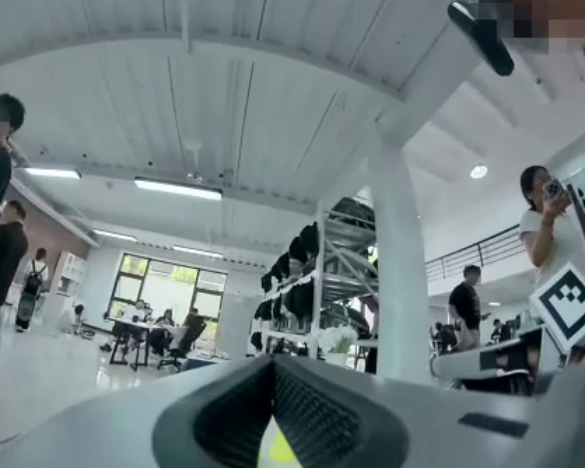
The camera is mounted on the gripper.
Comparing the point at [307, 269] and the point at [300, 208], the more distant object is the point at [300, 208].
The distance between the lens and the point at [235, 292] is 479 cm.
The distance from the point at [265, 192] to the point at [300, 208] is 57 cm.
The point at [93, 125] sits 181 cm from the camera.
